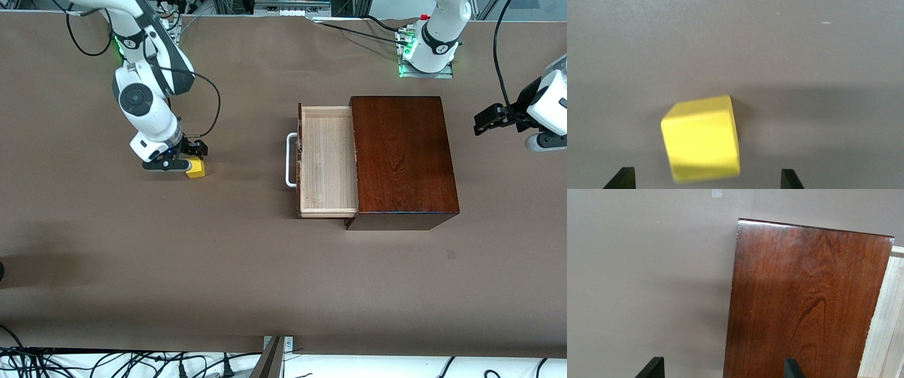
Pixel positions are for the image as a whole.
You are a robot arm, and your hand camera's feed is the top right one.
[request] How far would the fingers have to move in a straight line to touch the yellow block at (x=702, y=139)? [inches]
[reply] 0.9 inches.
